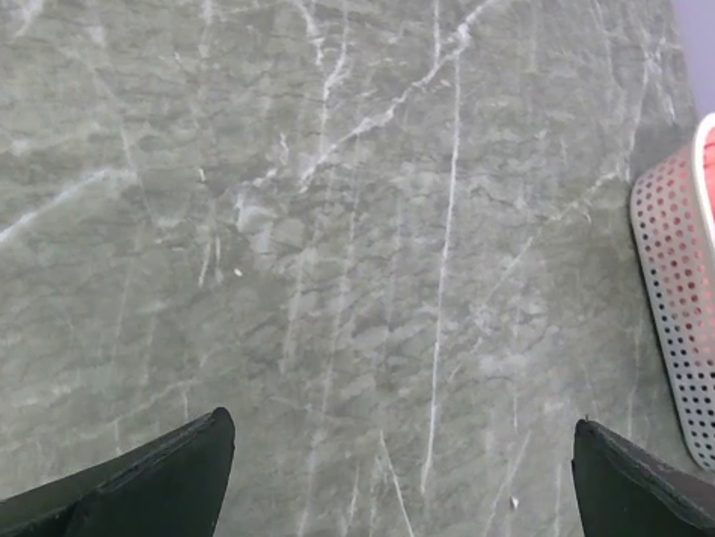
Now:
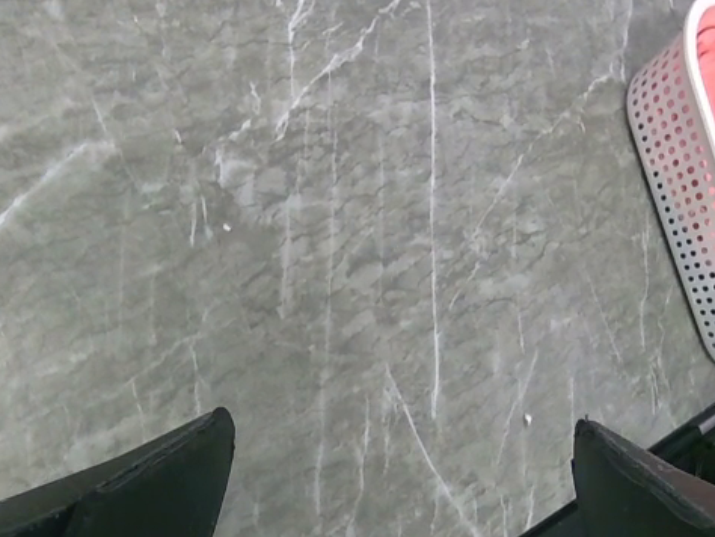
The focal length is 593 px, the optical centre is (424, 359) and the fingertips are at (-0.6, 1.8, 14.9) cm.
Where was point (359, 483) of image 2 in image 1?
out of view
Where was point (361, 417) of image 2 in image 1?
[350, 484]
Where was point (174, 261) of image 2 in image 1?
[179, 300]
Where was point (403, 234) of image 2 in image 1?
[412, 301]
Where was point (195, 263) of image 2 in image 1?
[200, 305]
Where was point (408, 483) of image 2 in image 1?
out of view
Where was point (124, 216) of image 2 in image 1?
[135, 247]
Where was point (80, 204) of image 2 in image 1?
[91, 229]
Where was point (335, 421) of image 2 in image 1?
[323, 487]
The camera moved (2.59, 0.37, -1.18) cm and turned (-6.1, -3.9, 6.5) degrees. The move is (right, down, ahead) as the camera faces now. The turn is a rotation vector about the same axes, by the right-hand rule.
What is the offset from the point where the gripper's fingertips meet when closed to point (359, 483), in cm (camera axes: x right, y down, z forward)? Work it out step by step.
In image 1: out of view, so can't triangulate
Estimated depth ≈ 36.0 cm
Right of the camera = (x − centre x) × depth ÷ focal length = (359 − 424) × 36.0 ÷ 593 = -3.9 cm
Down from the camera = (y − centre y) × depth ÷ focal length = (483 − 359) × 36.0 ÷ 593 = 7.5 cm
From the fingertips = (right, down, depth) − fingertips = (-3.9, 7.5, 36.0) − (-0.6, 1.8, 14.9) = (-3.3, 5.7, 21.1) cm
Would the fingertips close on that exact spot? no
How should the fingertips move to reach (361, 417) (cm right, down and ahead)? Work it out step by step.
In image 1: (350, 484)
Lens distortion: small
Without the rotation = (350, 484) rotated by (6.1, 3.9, -6.5) degrees = (402, 424)
Shift in x = 402 − 361 = 41 px
Pixels from centre = 402 − 424 = -22 px
Depth = (focal length × move right − pixels from centre × move ahead) ÷ shift = (593 × 2.59 − (-22) × (-1.18)) ÷ 41 = (1535.87 − 25.96) ÷ 41 = 1509.91 ÷ 41 = 36.8 cm
Right of the camera = (x − centre x) × depth ÷ focal length = (361 − 424) × 36.8 ÷ 593 = -3.9 cm
Down from the camera = (y − centre y) × depth ÷ focal length = (417 − 359) × 36.8 ÷ 593 = 3.6 cm
From the fingertips = (right, down, depth) − fingertips = (-3.9, 3.6, 36.8) − (-0.6, 1.8, 14.9) = (-3.3, 1.8, 21.9) cm
Would the fingertips close on that exact spot? no
